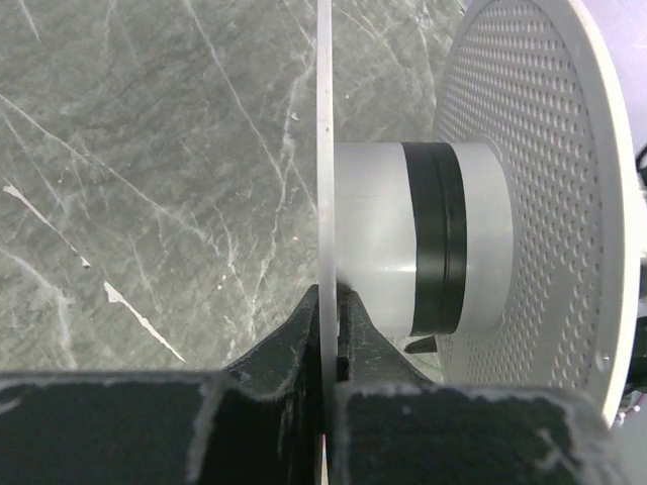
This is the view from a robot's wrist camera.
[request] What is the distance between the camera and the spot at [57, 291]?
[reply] 38.6 cm
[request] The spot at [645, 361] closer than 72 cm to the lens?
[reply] Yes
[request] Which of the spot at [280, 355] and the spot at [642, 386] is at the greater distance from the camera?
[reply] The spot at [642, 386]
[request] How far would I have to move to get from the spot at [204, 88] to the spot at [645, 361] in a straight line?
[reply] 56.1 cm
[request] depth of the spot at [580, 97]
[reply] 10.4 cm
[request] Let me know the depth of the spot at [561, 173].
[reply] 11.4 cm
